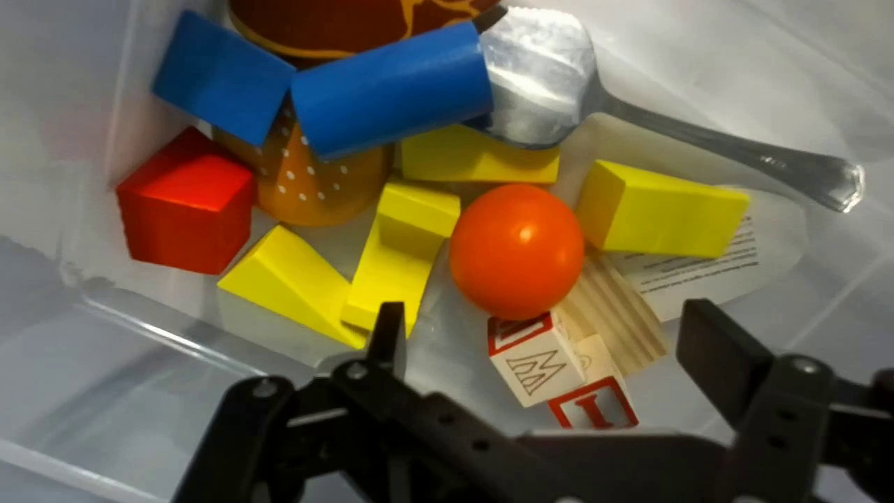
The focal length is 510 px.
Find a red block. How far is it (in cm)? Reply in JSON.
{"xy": [190, 202], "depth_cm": 16.9}
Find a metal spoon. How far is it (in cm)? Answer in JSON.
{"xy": [726, 143], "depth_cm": 19.5}
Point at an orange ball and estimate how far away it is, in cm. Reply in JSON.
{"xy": [517, 251], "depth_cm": 18.0}
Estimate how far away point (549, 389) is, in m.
0.208
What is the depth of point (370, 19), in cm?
16.7
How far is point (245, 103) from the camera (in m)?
0.166
